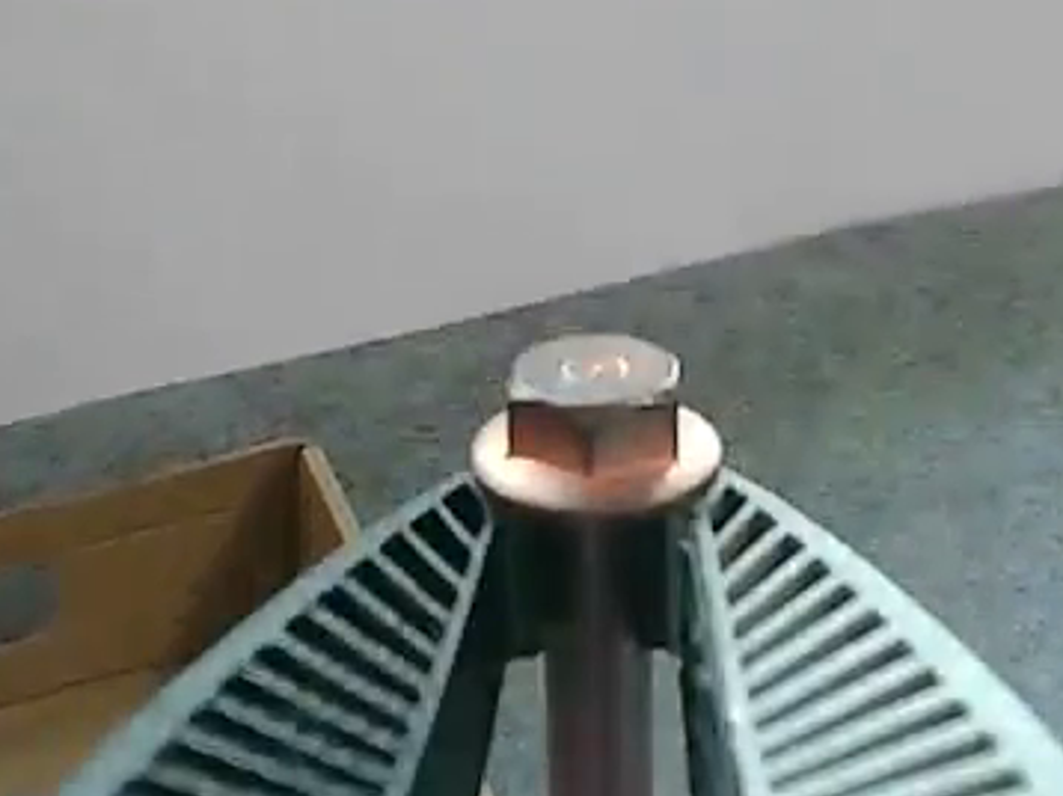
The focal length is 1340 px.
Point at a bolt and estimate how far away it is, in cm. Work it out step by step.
Pixel: (586, 399)
Opposite edges: (506, 406), (678, 406)
Span in pixels = 678 - 506 = 172 px
Physical span: about 1.5 cm
Distance from the camera = focal length * physical span / span in pixels = 1340 * 1.5 / 172 = 11.7 cm
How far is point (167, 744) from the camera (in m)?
0.09
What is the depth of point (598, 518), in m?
0.11
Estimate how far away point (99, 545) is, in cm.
30.8
